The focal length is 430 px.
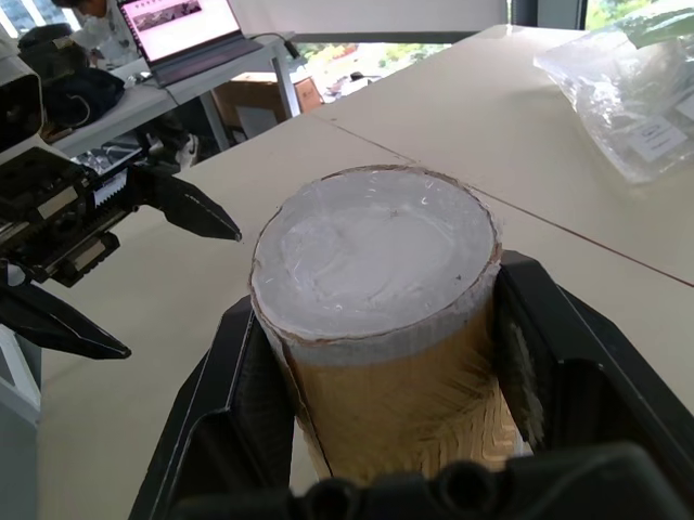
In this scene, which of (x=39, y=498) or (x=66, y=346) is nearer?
(x=66, y=346)

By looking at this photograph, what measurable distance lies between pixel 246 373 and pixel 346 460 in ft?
0.101

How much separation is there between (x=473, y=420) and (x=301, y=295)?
0.040 meters

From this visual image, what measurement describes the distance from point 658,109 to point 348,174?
1.249 ft

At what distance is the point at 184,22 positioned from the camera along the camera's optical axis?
1236mm

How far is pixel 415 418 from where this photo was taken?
0.242 feet

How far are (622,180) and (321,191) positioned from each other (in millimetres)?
348

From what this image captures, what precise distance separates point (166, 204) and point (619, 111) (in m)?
0.386

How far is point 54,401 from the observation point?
11.26 inches

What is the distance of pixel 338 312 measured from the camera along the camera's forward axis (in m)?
0.069

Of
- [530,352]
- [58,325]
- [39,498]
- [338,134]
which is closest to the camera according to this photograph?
[530,352]

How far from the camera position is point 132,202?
22.4cm

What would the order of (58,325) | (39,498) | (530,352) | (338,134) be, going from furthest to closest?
(338,134), (39,498), (58,325), (530,352)

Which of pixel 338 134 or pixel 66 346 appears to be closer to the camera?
pixel 66 346

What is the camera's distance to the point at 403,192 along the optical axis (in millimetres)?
90

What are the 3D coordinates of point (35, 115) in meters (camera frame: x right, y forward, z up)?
(-0.129, 0.179, 0.061)

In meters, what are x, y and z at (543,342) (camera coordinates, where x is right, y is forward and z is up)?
(0.030, 0.062, -0.012)

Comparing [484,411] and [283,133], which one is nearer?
[484,411]

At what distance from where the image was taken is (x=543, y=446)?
66 mm

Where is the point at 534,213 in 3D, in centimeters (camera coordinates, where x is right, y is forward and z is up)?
(15.4, 34.1, 3.7)

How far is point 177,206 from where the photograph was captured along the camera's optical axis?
21.5 cm

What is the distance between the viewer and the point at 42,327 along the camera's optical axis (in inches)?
6.42
